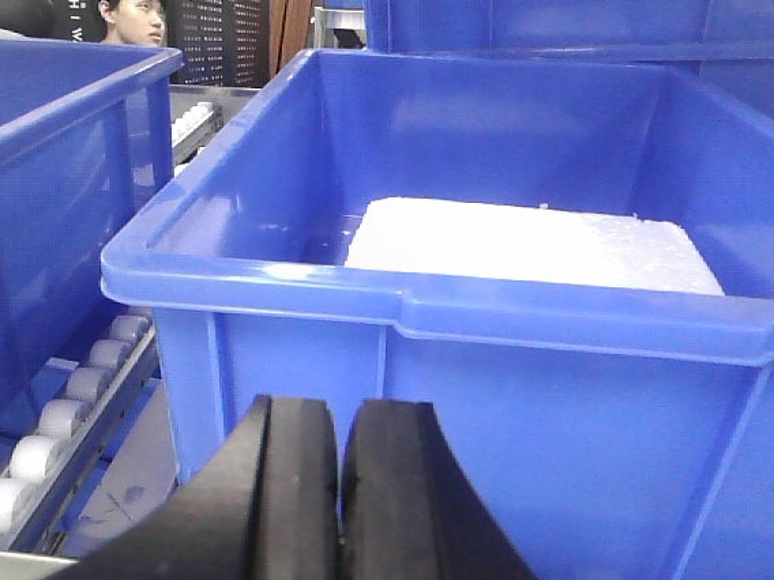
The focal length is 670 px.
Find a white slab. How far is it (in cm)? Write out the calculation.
Position in the image: (529, 247)
Opposite edges: (356, 231), (702, 257)
Span in pixels = √((702 - 356)² + (257 - 231)²) = 347 px
Real span ≈ 24.4 cm
Distance from the camera = focal length × real span / span in pixels = 670 × 24.4 / 347 = 47.1 cm
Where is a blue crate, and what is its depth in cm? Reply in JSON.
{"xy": [476, 368], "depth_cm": 26.2}
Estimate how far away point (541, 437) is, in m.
0.277
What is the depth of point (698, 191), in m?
0.514
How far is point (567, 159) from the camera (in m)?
0.654
